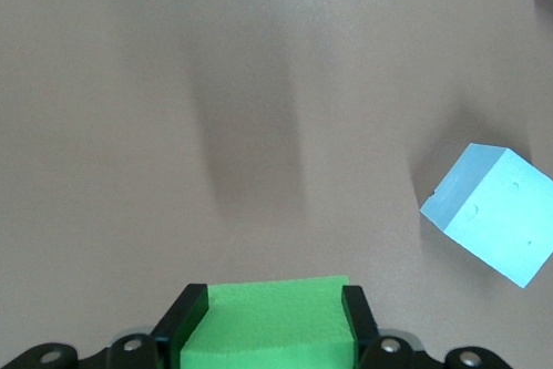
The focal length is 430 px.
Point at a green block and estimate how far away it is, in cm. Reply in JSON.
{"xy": [265, 334], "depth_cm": 13.5}
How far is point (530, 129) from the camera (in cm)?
30.2
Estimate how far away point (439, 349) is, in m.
0.320
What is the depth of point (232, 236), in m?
0.319
